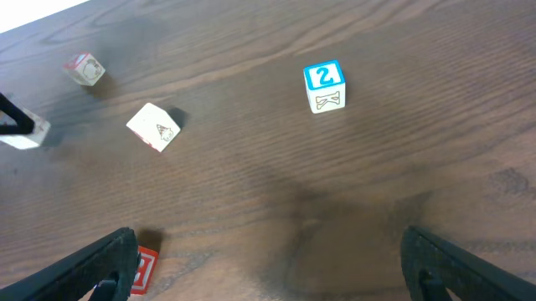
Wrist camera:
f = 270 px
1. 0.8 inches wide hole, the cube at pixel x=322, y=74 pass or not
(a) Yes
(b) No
(b)
